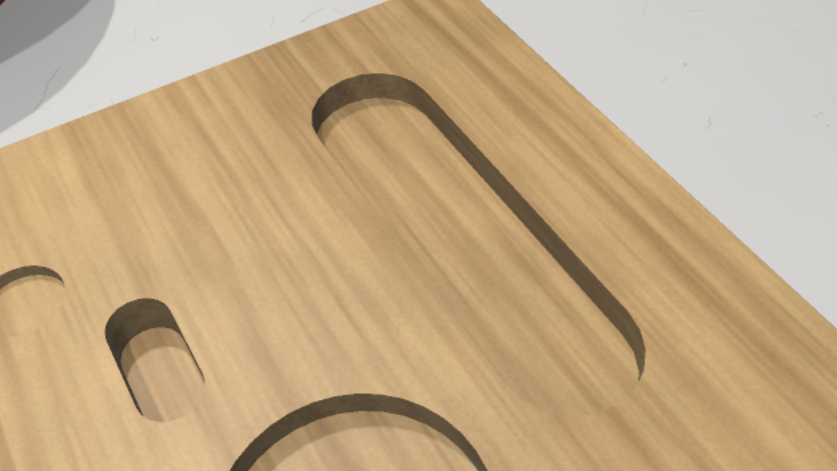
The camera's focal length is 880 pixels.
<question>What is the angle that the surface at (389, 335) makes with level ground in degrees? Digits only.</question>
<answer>0</answer>
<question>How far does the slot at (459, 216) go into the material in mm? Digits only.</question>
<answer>8</answer>
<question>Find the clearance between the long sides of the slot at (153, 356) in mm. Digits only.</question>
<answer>13</answer>
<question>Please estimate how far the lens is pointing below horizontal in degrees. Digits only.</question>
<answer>51</answer>
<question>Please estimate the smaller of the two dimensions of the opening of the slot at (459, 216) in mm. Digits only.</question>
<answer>29</answer>
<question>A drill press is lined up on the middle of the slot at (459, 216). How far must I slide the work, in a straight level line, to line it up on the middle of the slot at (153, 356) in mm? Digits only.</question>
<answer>66</answer>
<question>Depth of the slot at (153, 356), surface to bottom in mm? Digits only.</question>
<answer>11</answer>
